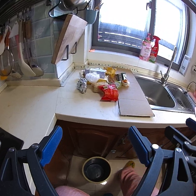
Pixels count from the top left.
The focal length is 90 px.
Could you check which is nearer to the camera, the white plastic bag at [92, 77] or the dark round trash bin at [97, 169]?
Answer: That would be the white plastic bag.
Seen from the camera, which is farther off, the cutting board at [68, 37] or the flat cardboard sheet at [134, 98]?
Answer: Looks like the flat cardboard sheet.
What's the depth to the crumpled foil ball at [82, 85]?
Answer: Depth: 422 millimetres.
